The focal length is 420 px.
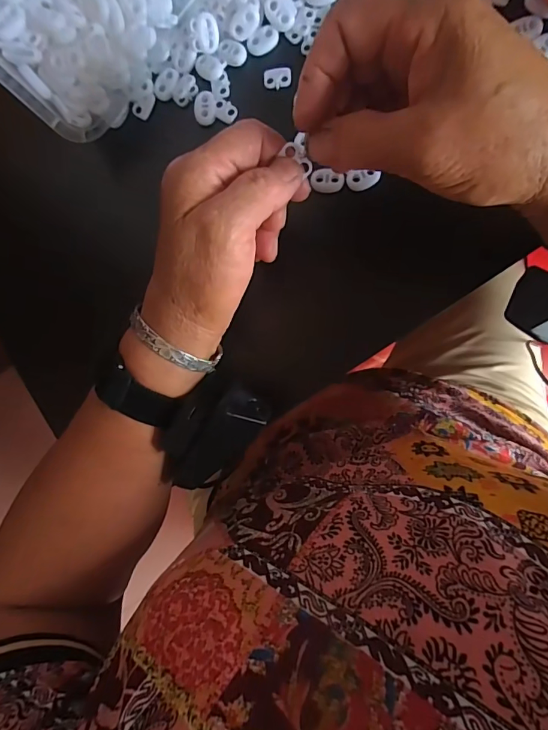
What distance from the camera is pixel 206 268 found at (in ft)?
0.637

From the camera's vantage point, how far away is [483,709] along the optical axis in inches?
5.81

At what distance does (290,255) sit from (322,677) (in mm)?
308

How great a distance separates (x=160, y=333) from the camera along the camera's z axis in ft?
0.712

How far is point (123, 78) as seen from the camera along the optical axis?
28.2 cm

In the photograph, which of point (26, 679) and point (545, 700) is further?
point (26, 679)

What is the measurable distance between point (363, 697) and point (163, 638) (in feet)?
0.307

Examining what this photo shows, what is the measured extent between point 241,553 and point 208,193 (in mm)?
181

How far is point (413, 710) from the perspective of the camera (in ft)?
0.511

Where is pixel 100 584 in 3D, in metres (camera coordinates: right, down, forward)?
(-0.107, 0.136, 0.263)

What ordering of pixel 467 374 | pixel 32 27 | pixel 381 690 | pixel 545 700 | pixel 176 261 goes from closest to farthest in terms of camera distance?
pixel 545 700 → pixel 381 690 → pixel 176 261 → pixel 32 27 → pixel 467 374

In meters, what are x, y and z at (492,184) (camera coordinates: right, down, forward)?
(0.088, -0.073, 0.171)

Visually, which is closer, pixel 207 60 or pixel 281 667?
pixel 281 667

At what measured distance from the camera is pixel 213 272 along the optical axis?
0.639ft

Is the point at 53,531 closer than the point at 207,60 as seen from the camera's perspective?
Yes

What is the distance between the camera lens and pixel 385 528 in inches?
8.12

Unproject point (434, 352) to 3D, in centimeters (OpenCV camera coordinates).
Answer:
(18.6, -1.4, 49.0)

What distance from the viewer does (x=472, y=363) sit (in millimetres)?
472

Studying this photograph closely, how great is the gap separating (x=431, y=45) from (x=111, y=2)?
0.214 metres

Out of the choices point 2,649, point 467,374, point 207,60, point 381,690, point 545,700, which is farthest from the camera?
point 467,374

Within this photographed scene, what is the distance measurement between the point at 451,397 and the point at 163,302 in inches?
10.72

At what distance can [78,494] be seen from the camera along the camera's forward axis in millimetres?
247
